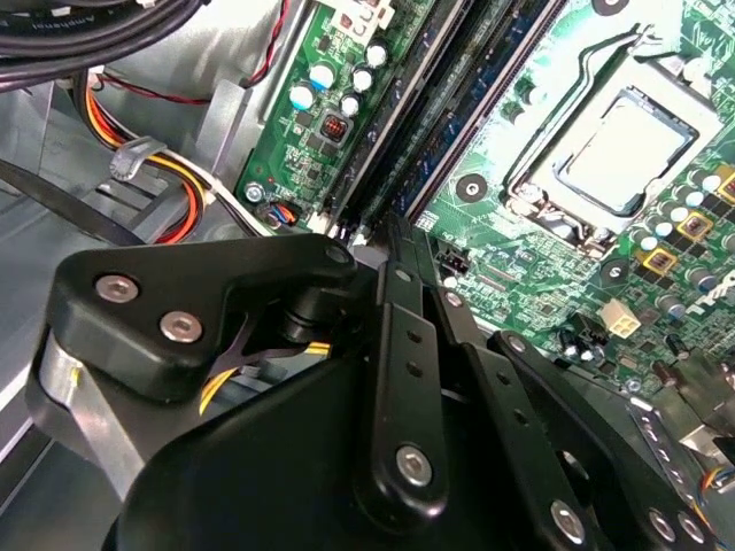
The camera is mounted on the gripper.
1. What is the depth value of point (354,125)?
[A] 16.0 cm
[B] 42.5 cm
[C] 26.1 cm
[A]
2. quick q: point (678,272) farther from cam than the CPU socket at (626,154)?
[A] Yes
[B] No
[A]
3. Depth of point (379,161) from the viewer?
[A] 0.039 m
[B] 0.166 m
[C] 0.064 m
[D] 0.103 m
[B]
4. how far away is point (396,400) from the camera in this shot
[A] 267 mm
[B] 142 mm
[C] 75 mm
[C]
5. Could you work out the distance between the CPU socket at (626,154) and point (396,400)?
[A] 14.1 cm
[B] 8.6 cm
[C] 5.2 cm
[A]
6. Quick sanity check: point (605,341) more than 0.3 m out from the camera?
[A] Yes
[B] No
[B]
